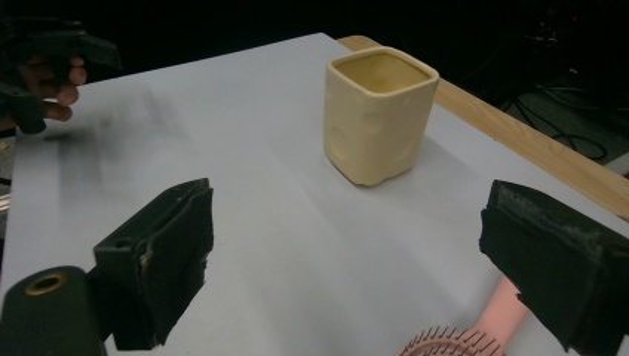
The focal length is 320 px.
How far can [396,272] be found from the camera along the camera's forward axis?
26.2 centimetres

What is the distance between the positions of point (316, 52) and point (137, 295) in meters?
0.55

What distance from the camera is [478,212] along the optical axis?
0.31 m

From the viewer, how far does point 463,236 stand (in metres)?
0.29

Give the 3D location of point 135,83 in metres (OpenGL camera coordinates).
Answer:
(-0.265, 0.142, -0.479)

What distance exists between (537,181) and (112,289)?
389 millimetres

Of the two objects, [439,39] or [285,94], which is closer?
[285,94]

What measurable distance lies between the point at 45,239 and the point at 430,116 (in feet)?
1.44

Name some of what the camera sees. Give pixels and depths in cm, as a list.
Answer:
- cream square cup (377, 114): 26.1 cm
- pink hairbrush (475, 334): 20.3 cm

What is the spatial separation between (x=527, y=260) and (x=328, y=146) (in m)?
0.27

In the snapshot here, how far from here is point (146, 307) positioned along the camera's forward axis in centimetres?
6.2

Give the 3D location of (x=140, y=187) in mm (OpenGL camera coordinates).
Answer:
(-177, -9, -329)

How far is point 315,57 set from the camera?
54.3 cm

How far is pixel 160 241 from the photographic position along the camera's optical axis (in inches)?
2.61

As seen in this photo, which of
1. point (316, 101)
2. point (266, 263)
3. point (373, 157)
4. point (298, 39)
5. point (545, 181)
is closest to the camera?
point (266, 263)

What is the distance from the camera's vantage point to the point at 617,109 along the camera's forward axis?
148.8cm

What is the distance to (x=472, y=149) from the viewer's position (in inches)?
14.69

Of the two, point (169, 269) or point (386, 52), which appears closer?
point (169, 269)
